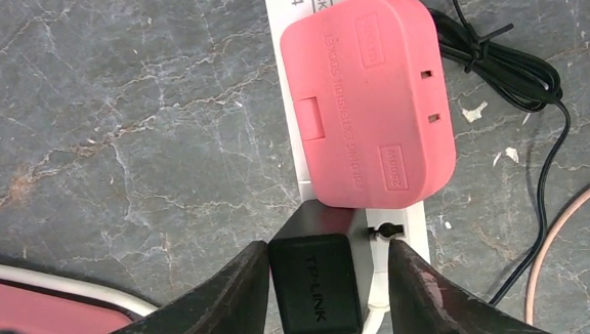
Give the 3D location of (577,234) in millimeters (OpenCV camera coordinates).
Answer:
(127, 30, 187)

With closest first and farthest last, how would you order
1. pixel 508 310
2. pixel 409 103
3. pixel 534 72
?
1. pixel 409 103
2. pixel 534 72
3. pixel 508 310

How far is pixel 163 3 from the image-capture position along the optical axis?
0.210m

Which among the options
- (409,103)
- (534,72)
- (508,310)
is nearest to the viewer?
(409,103)

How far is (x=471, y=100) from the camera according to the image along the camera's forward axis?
0.187 m

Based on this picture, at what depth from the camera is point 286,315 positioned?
0.136 m

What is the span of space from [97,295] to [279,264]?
150mm

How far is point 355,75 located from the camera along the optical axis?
135 mm

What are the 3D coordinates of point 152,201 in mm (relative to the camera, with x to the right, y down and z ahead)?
(-71, 18, 229)

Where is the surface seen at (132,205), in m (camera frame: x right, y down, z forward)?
(-0.082, 0.020, 0.232)

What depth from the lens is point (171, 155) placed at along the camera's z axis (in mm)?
222

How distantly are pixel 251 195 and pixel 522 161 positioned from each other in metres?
0.125

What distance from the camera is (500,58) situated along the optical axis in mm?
175

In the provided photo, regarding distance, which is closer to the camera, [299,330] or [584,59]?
[299,330]

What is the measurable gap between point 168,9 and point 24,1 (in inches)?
2.85

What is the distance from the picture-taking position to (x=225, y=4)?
0.203 m

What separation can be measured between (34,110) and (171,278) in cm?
10.8

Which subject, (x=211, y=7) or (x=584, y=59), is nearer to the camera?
(x=584, y=59)

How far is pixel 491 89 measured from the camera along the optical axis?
0.185m

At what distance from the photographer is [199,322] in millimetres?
82

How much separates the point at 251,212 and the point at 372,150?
0.097 m

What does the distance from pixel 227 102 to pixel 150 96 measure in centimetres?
3.9
